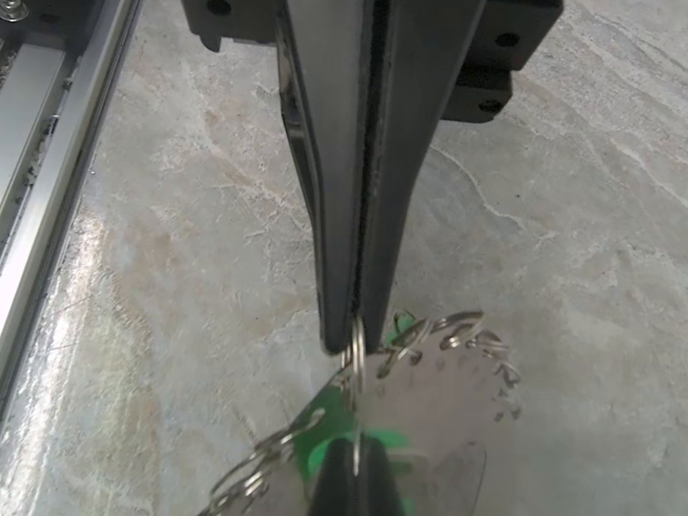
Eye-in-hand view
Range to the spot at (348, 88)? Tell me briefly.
Estimated at 0.097 metres.
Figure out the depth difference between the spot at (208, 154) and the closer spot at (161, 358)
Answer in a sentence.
The gap is 0.036 metres.
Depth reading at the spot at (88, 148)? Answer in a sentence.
It's 0.248 metres away.
